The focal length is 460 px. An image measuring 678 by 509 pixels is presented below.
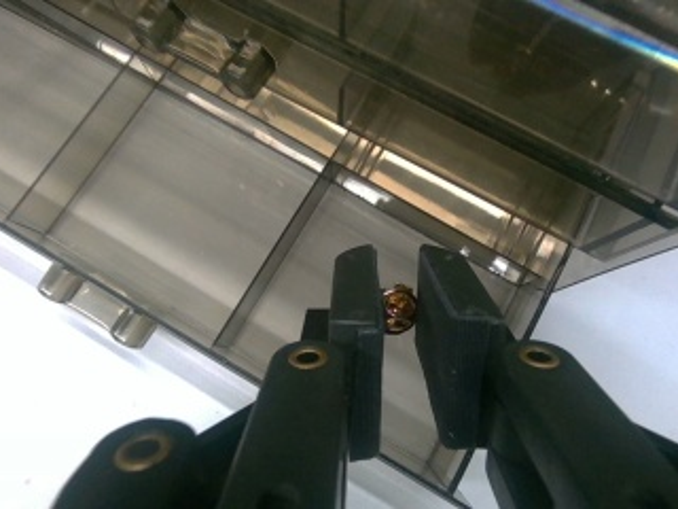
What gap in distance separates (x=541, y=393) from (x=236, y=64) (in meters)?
0.095

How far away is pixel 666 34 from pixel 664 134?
2.1 centimetres

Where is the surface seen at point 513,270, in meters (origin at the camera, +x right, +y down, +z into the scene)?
(0.057, 0.005, 0.149)

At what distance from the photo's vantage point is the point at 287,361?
0.224ft

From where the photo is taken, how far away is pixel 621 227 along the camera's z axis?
0.101 m

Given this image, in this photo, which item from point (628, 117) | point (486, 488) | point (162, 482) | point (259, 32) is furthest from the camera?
point (486, 488)

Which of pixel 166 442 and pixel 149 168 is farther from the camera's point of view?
pixel 149 168

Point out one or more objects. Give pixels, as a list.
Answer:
- small brass screw (399, 308)

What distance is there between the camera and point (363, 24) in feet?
0.281

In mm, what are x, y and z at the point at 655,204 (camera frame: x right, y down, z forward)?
(62, -10, 89)

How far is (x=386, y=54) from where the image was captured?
0.296ft

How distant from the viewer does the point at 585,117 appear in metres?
0.079

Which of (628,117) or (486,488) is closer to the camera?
(628,117)

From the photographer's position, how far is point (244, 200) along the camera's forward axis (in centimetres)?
15.6

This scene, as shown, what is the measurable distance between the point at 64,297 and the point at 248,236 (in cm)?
5.6

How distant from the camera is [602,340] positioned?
146mm

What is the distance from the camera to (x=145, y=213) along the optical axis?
155 mm

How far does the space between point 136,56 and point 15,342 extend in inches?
4.10
